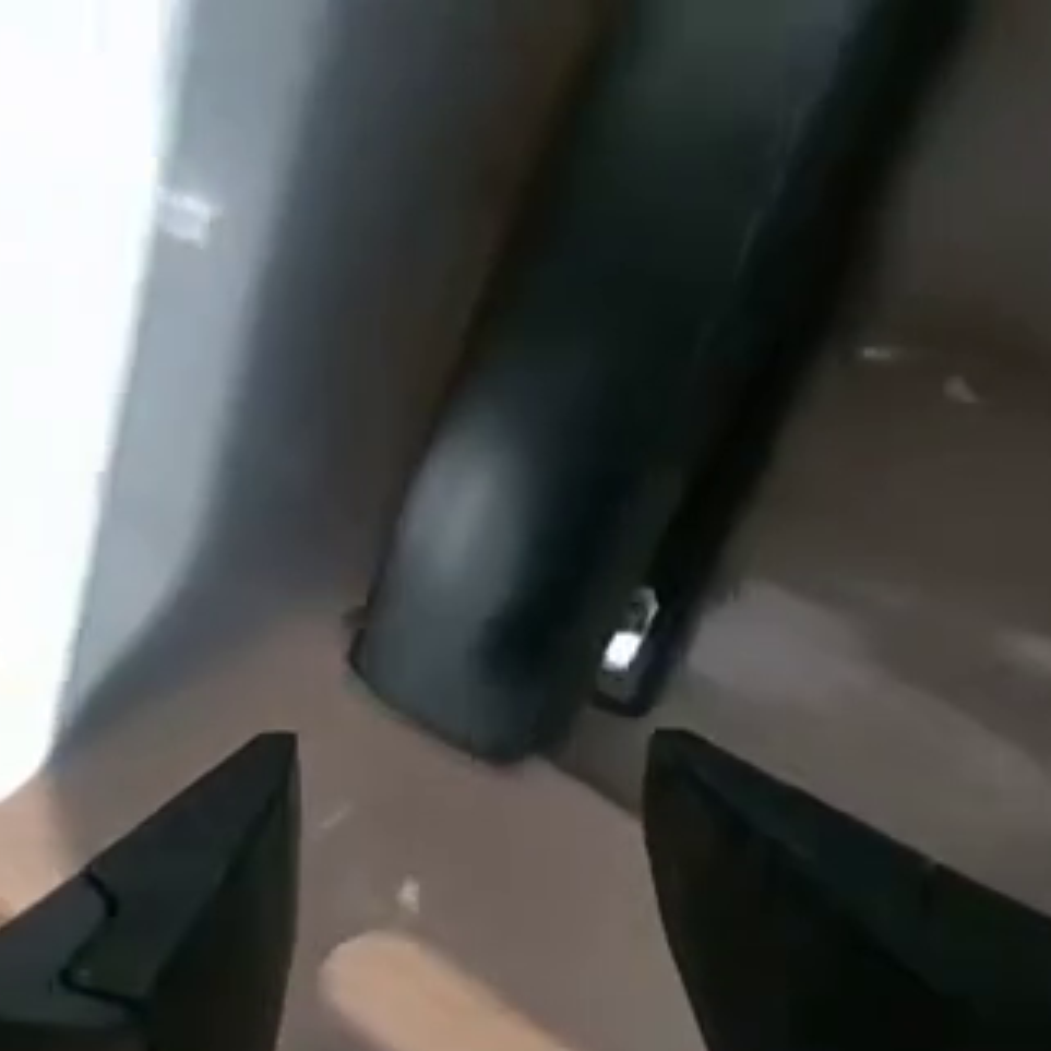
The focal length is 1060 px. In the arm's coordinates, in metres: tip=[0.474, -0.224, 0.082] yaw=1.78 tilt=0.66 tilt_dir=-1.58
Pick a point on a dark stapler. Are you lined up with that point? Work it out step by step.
Dark stapler: pixel (597, 492)
Spot straight below the gripper: (737, 625)
Offset right in the picture: about -0.003 m
Offset up in the picture: about 0.026 m
Picture right, in the arm's axes = (cos(yaw), sin(yaw)) = (cos(1.78), sin(1.78)) = (-0.208, 0.978)
Picture up, in the arm's axes = (-sin(yaw), cos(yaw)) = (-0.978, -0.208)
Move = offset right * picture right + offset up * picture up = -0.003 * (-0.208, 0.978) + 0.026 * (-0.978, -0.208) = (-0.025, -0.008) m
Goal = tip + move = (0.474, -0.224) + (-0.025, -0.008) = (0.449, -0.232) m
Distance to move = sqrt((-0.025)^2 + (-0.008)^2) = 0.026 m
Lined up (within 0.02 m)? 0.026 >= 0.02, so no
